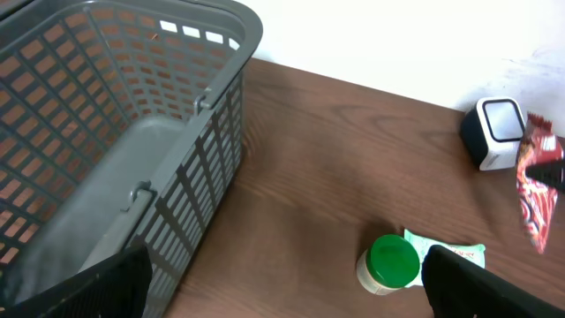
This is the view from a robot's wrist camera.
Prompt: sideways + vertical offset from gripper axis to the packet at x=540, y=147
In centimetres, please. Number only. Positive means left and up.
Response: -29.9, -6.1

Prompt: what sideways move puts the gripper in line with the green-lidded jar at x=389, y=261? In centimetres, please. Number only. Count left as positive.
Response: -13.9

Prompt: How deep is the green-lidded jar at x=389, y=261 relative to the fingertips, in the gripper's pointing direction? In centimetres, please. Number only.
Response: 20.9

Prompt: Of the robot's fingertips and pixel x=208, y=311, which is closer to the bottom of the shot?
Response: pixel x=208, y=311

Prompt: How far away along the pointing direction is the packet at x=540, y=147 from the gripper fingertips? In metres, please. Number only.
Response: 0.234

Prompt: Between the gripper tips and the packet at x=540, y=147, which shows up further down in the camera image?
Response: the gripper tips

